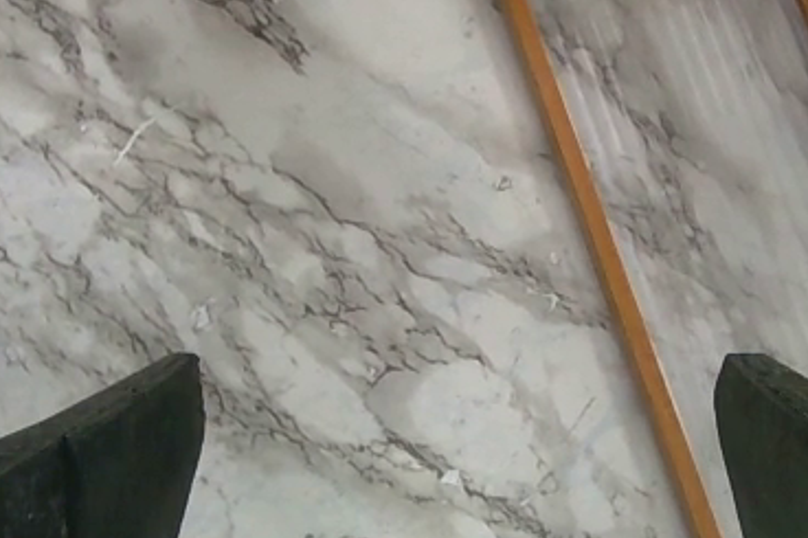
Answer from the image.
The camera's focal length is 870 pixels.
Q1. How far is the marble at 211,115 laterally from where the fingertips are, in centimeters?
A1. left 11.3cm

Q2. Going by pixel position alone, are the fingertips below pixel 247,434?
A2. no

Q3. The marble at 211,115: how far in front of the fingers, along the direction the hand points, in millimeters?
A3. roughly 203mm

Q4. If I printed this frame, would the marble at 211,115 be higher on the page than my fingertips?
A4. yes

